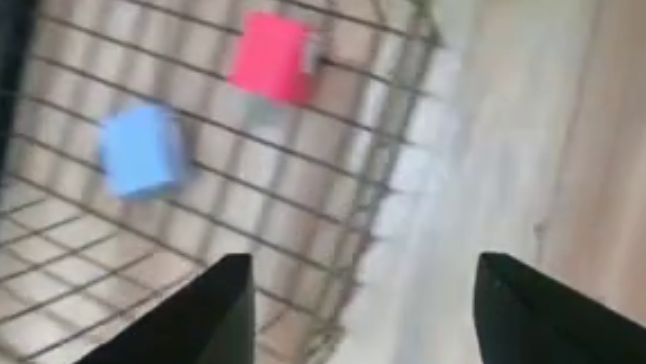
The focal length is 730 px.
Q: How wide is the lilac cube @ <143, 150> where the fingers would close on it?
A: 4.6 centimeters
Q: Could you tell me whether the pink cube @ <272, 57> would fit into a gap 2 centimeters wide? (Y/N)
A: N
Q: In this picture, how far from the camera is the lilac cube @ <143, 150>?
A: 39.1 centimeters
